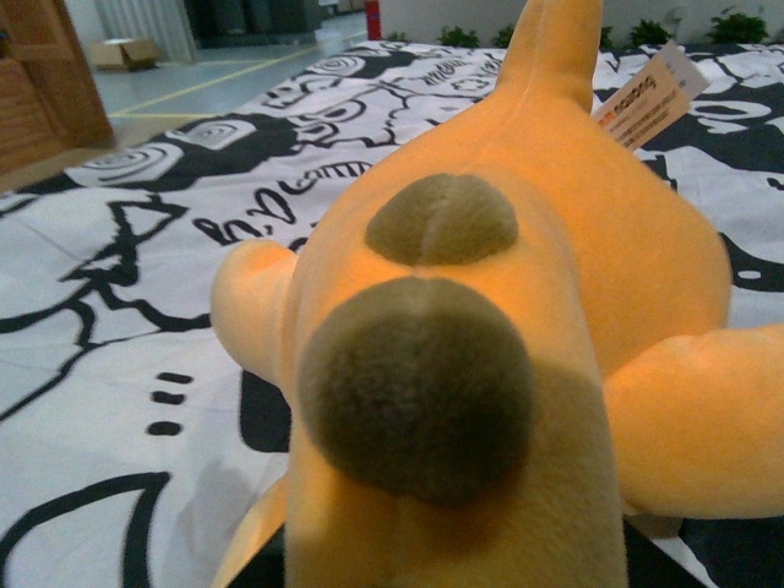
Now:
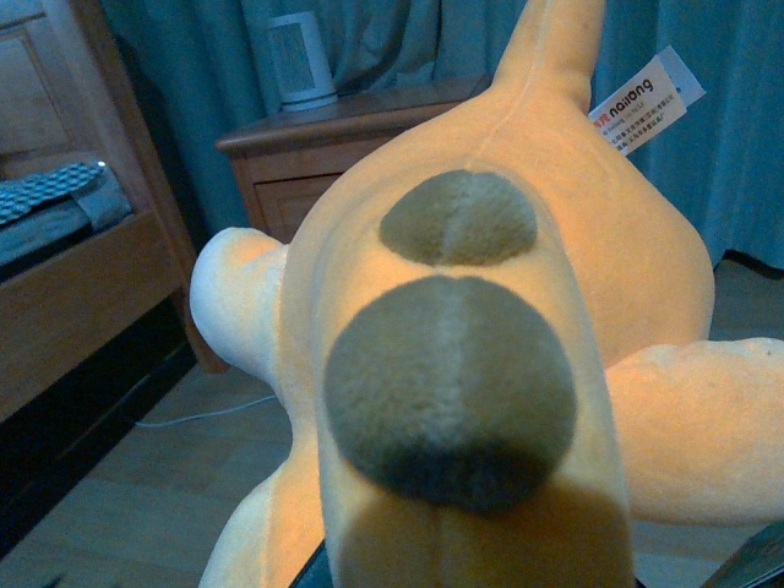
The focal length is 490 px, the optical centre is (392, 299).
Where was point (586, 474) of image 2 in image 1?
on the gripper
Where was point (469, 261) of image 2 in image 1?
moved
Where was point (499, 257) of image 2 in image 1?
moved
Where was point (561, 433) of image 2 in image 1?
on the gripper
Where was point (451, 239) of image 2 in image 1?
moved
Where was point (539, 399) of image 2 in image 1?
on the gripper
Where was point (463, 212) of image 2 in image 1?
moved
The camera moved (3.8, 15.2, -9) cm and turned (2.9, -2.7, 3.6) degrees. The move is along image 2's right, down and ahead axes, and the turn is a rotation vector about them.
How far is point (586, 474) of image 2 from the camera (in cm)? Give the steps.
In image 1: it moves with the camera, so can't triangulate
Estimated depth ≈ 6.2 cm
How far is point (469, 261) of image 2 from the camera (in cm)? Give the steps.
In image 1: it moved, so can't triangulate
Estimated depth ≈ 6.5 cm
